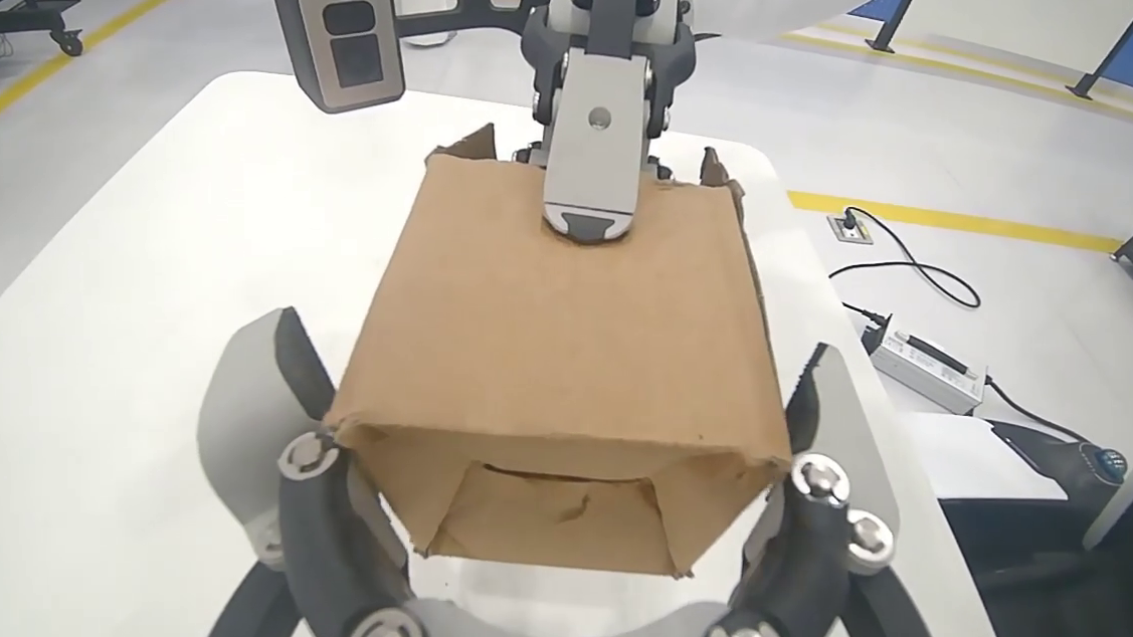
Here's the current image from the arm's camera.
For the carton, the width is 8.0cm.
